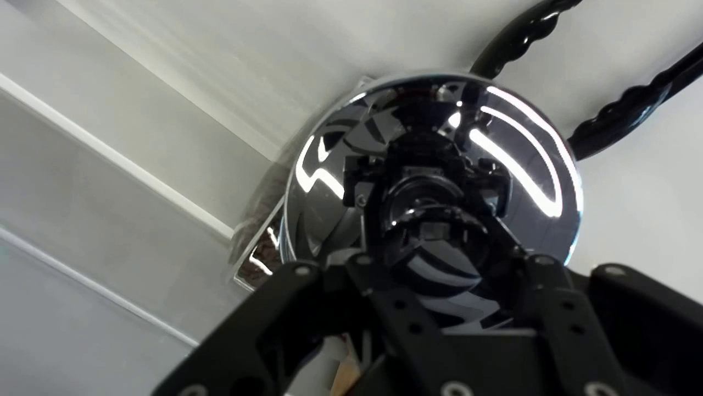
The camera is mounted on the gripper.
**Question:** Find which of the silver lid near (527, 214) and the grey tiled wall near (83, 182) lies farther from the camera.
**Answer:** the grey tiled wall

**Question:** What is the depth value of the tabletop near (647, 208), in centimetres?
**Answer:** 36.1 cm

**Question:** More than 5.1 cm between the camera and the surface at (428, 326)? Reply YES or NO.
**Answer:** YES

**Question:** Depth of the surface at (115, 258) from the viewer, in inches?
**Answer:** 13.6 in

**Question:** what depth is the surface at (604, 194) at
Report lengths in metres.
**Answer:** 0.365 m

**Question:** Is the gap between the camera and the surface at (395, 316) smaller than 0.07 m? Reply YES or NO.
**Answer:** NO

